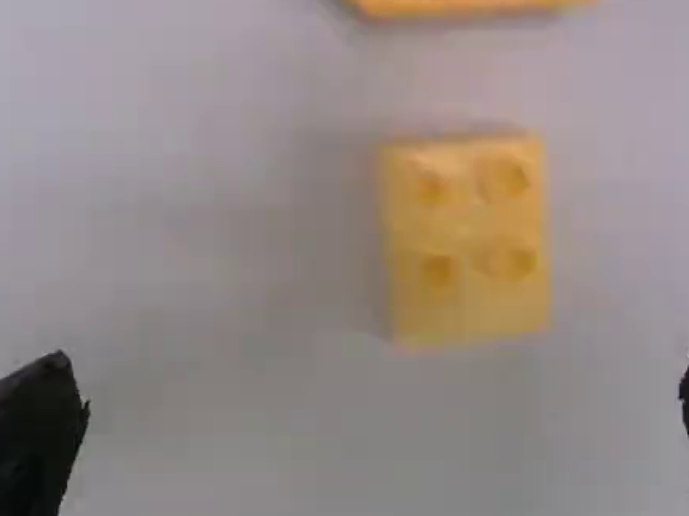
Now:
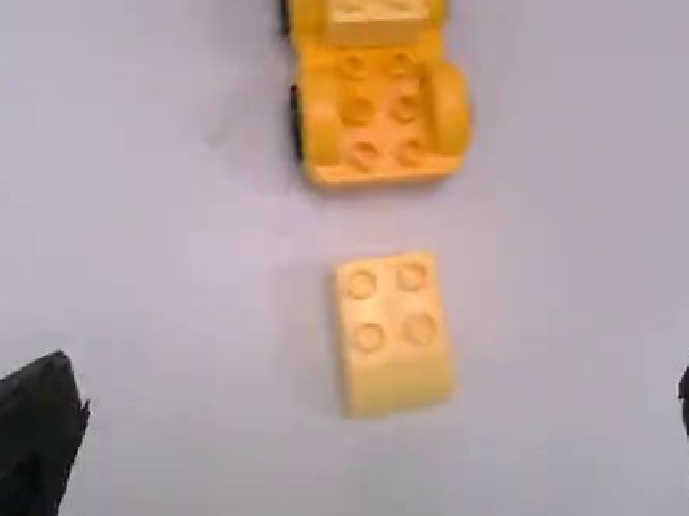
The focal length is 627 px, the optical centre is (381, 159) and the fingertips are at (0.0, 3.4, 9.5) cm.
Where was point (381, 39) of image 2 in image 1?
out of view
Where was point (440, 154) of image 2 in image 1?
out of view
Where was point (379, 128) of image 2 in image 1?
out of view
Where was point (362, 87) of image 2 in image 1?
out of view
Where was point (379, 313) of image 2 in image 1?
[449, 230]
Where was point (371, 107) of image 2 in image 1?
out of view
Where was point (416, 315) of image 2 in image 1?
[504, 237]
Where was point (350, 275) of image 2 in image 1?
[408, 170]
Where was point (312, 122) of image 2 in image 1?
out of view
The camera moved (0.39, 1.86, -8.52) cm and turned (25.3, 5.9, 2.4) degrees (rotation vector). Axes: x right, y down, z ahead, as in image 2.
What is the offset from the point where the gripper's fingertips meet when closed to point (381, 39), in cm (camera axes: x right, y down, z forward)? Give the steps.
Match in image 1: out of view, so can't triangulate
Estimated depth: about 21.3 cm
Right of the camera = (x - centre x) * depth / focal length = (381 - 381) * 21.3 / 627 = 0.0 cm
Down from the camera = (y - centre y) * depth / focal length = (39 - 159) * 21.3 / 627 = -4.1 cm
Offset = (right, down, depth) - fingertips = (0.0, -4.1, 21.3) - (0.0, 3.4, 9.5) = (0.0, -7.5, 11.8) cm
If I closed now, would that point be between the fingertips? no
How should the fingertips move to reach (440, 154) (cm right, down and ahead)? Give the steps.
Match in image 1: out of view, so can't triangulate
Estimated depth: about 21.1 cm
Right of the camera = (x - centre x) * depth / focal length = (440 - 381) * 21.1 / 627 = 2.0 cm
Down from the camera = (y - centre y) * depth / focal length = (154 - 159) * 21.1 / 627 = -0.2 cm
Offset = (right, down, depth) - fingertips = (2.0, -0.2, 21.1) - (0.0, 3.4, 9.5) = (2.0, -3.6, 11.6) cm
If I closed now, would that point be between the fingertips? no
